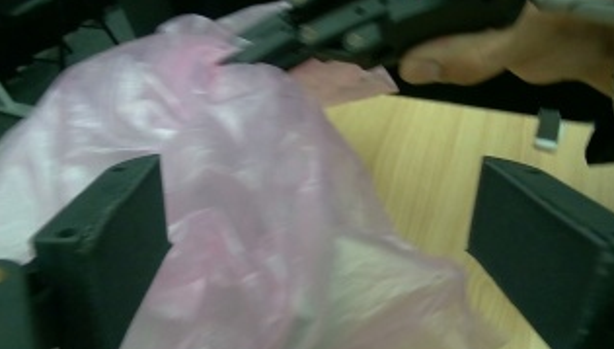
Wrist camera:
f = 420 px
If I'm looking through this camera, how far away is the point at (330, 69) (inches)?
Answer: 8.1
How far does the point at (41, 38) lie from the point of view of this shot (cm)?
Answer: 187.0
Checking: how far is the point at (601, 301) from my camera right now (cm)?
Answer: 6.9
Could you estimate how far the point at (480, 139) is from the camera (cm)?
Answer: 47.2
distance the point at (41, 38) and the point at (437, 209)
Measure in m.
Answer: 2.090
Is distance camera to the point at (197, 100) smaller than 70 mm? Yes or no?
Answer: No
